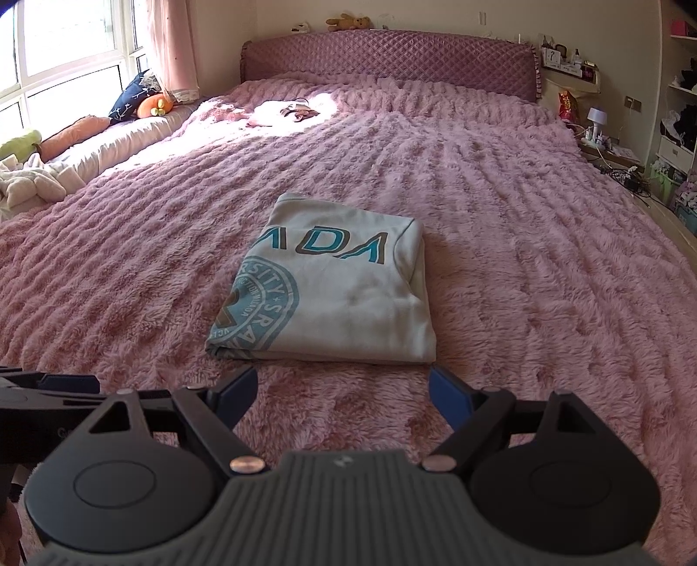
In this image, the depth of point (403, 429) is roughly 27 cm.
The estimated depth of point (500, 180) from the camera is 69 cm.
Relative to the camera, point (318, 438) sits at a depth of 26 cm.
